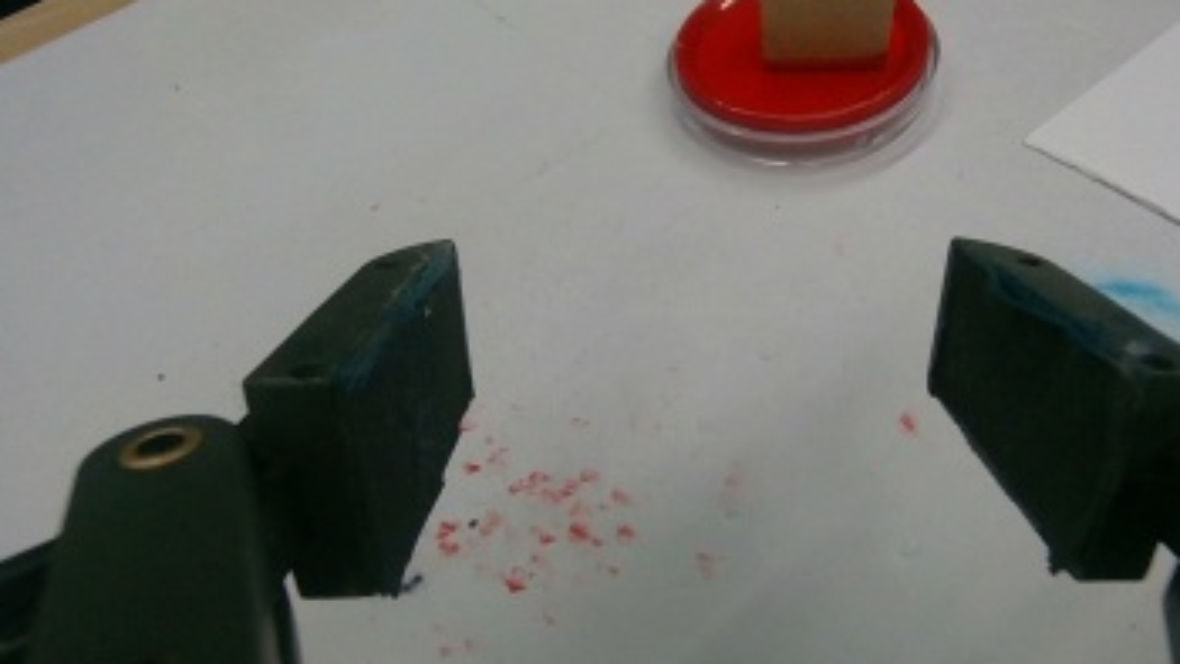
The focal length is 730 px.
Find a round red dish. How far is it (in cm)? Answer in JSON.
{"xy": [767, 99], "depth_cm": 20.8}
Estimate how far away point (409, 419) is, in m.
0.087
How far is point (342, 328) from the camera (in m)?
0.081
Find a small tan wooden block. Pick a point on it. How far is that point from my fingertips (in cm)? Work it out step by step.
Where the fingertips would meet: at (696, 305), depth ≈ 10.8 cm
Small tan wooden block: at (831, 1), depth ≈ 19.7 cm
Ahead = object depth − fingertip depth = 19.7 − 10.8 = 8.9 cm
Right of the fingertips ≈ 4.0 cm
Down from the fingertips ≈ -8.6 cm
Total distance = √(ahead² + right² + down²) = √(8.9² + 4.0² + (-8.6)²) = 13.0 cm
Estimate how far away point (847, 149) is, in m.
0.208
